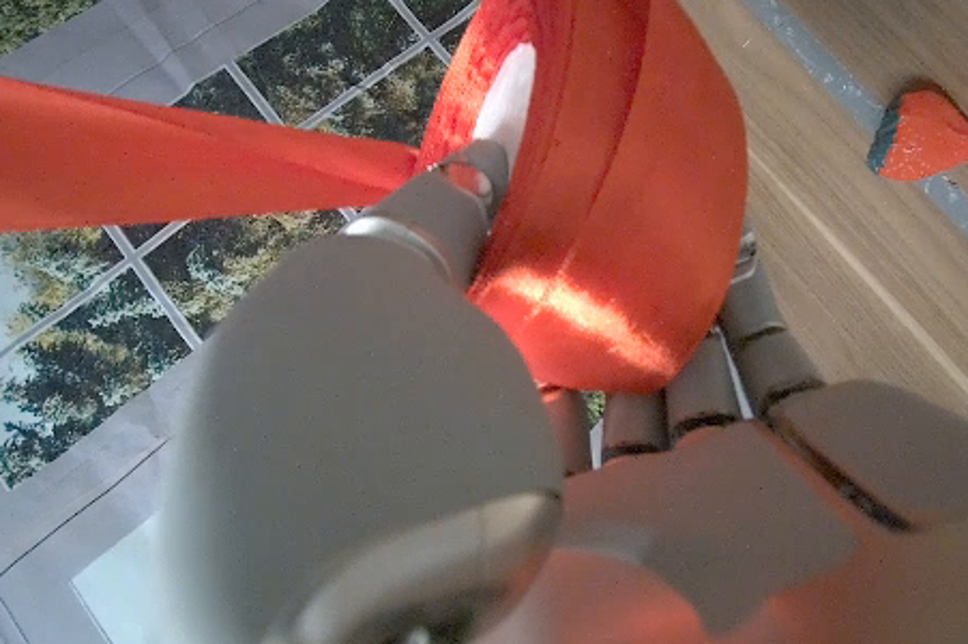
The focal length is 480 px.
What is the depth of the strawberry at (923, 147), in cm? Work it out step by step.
Physical size: about 4.4 cm
Endpoints: (888, 107), (945, 171)
Apparent size = sqrt((945 - 888)^2 + (171 - 107)^2) = 86 px
Distance from the camera = focal length * physical size / apparent size = 480 * 4.4 / 86 = 24.6 cm
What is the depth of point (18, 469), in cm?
46.0
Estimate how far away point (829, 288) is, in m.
0.432
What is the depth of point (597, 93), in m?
0.098
